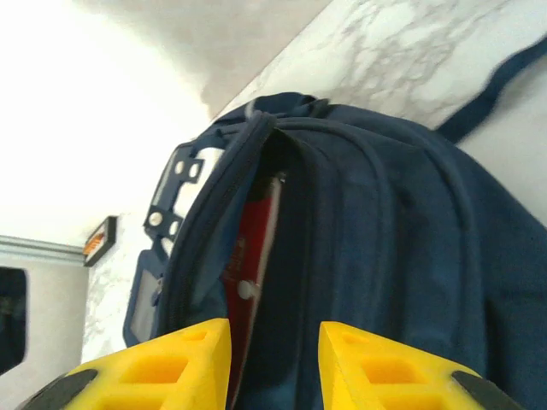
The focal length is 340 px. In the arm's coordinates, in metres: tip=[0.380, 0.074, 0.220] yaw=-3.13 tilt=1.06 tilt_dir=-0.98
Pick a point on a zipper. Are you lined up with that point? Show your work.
Zipper: pixel (242, 160)
Where the gripper would land, going straight down: (488, 343)
Error right in the image: about -0.042 m
Error up in the image: about 0.081 m
Image right, in the arm's axes = (cos(yaw), sin(yaw)) = (cos(-3.13), sin(-3.13)) = (-1.000, -0.012)
Image up, in the arm's axes = (-sin(yaw), cos(yaw)) = (0.012, -1.000)
Move = error right * image right + error up * image up = -0.042 * (-1.000, -0.012) + 0.081 * (0.012, -1.000) = (0.043, -0.080) m
Target = tip + move = (0.380, 0.074) + (0.043, -0.080) = (0.423, -0.006) m
Length of the move = sqrt(0.043^2 + (-0.080)^2) = 0.091 m
Lined up (within 0.02 m)? 0.091 >= 0.02, so no
